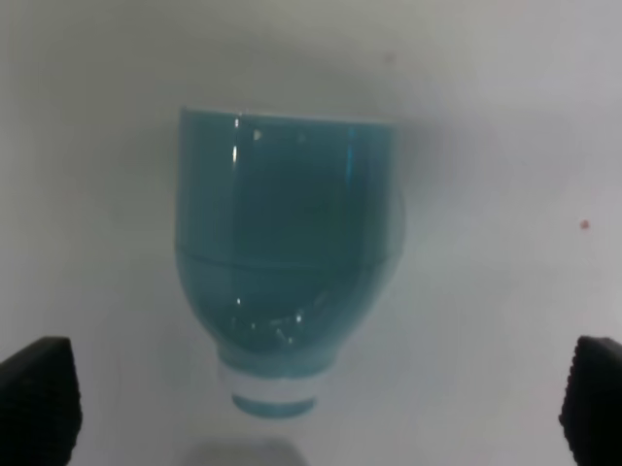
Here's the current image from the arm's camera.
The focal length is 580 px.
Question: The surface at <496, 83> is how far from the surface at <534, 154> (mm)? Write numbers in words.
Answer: Twenty-seven millimetres

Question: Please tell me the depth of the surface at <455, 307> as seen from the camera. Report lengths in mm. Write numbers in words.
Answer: Two hundred nine millimetres

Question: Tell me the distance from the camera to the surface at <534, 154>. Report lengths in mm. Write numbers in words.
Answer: One hundred ninety-four millimetres

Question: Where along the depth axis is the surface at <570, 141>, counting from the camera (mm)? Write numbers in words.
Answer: One hundred ninety-one millimetres

